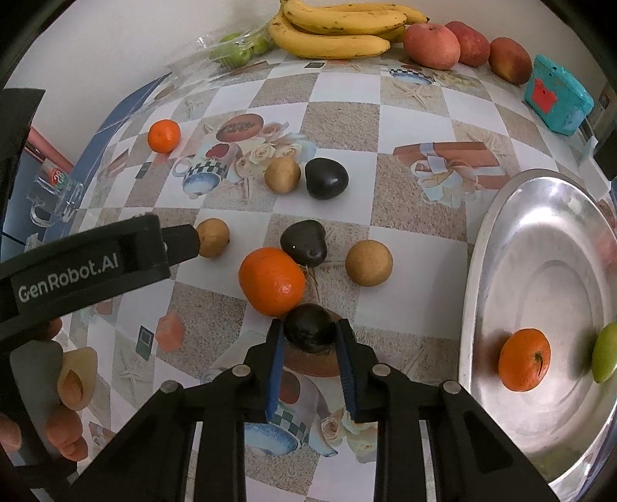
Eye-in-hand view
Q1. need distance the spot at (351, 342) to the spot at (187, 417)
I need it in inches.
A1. I get 2.9 inches.

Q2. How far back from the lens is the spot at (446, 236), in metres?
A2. About 0.133 metres from the camera.

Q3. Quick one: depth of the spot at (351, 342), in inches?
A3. 3.9 inches or so.

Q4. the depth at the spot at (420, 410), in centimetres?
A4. It's roughly 6.3 centimetres from the lens.

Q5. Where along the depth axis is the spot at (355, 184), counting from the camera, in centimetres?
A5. Maybe 15.5 centimetres.

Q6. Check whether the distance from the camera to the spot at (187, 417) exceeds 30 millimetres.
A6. Yep

